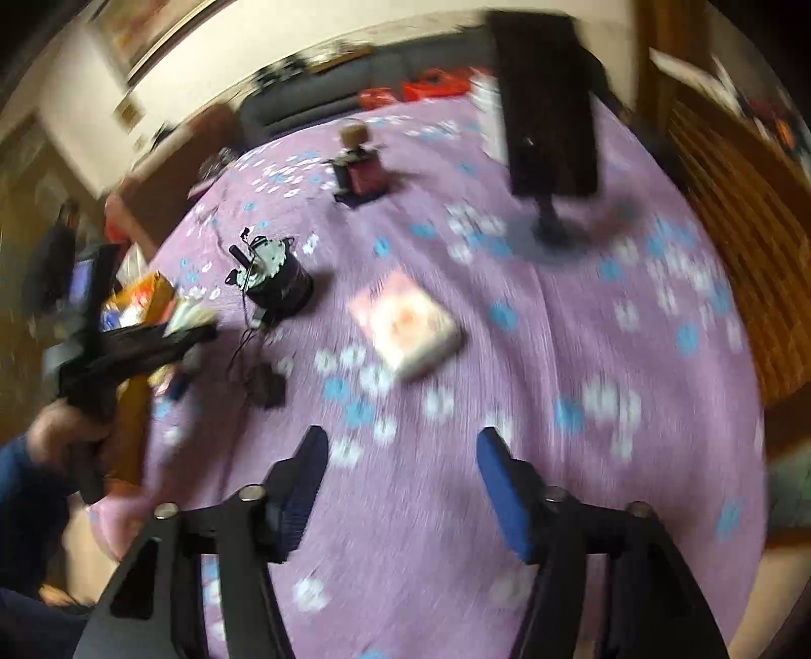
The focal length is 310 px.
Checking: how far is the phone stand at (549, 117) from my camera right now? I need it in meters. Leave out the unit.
0.158
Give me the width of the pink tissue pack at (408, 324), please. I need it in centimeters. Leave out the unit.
5.4
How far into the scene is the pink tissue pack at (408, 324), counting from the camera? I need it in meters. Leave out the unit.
0.213
